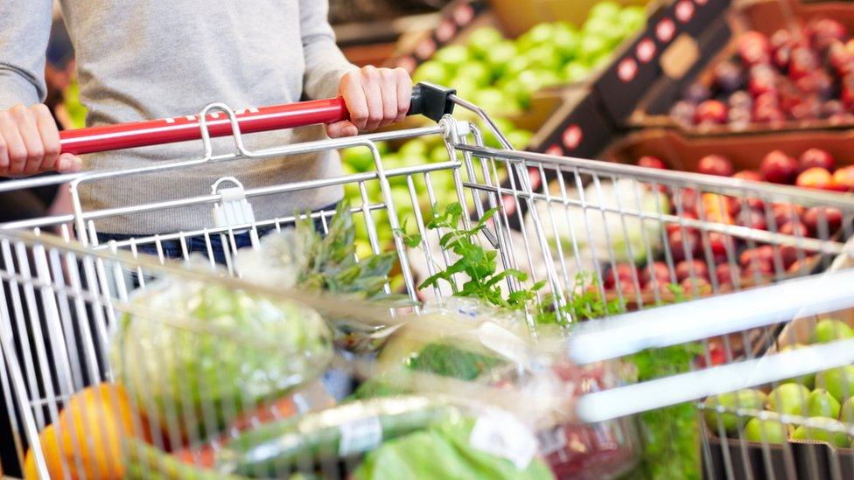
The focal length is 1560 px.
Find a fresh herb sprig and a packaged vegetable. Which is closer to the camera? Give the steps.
Fresh herb sprig: at (474, 262), depth ~ 181.0 cm
Packaged vegetable: at (329, 434), depth ~ 131.4 cm
Depths: 131.4 < 181.0
Closer to the camera: packaged vegetable
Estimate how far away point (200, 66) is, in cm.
207.2
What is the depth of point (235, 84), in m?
2.116
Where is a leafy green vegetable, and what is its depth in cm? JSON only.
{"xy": [213, 352], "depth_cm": 134.6}
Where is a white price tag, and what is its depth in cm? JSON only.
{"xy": [504, 437], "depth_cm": 129.4}
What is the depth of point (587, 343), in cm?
122.5
